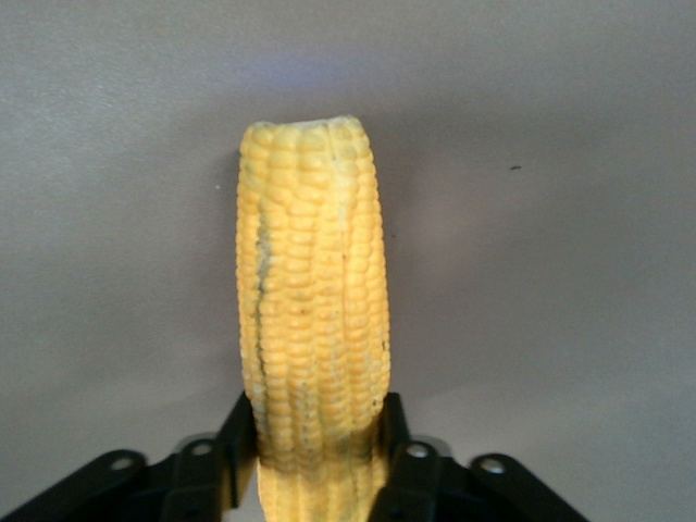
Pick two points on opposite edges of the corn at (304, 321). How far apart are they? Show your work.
Actual span ≈ 4.6 cm
Endpoints: (240, 325), (387, 317)
Apparent span = √((387 − 240)² + (325 − 317)²) = 147 px
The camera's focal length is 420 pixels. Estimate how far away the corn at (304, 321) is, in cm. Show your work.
Depth = focal length × actual span ÷ apparent span = 420 × 4.6 ÷ 147 = 13.1 cm
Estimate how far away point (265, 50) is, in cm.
13.1
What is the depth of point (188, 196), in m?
0.14
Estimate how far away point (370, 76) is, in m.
0.14
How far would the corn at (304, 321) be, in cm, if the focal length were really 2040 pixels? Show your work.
Depth = focal length × actual span ÷ apparent span = 2040 × 4.6 ÷ 147 = 63.8 cm
